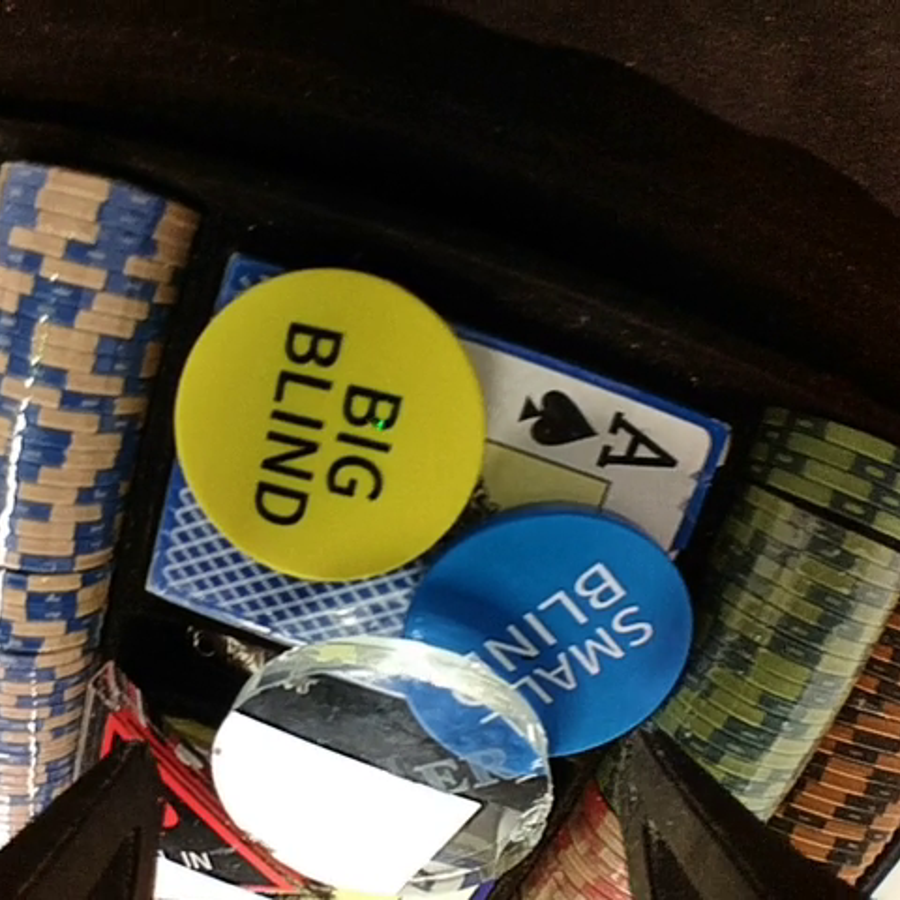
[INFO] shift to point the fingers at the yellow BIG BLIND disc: Left: 0.3 in, then up: 2.0 in
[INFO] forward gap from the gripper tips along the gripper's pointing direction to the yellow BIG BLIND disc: 1.2 in
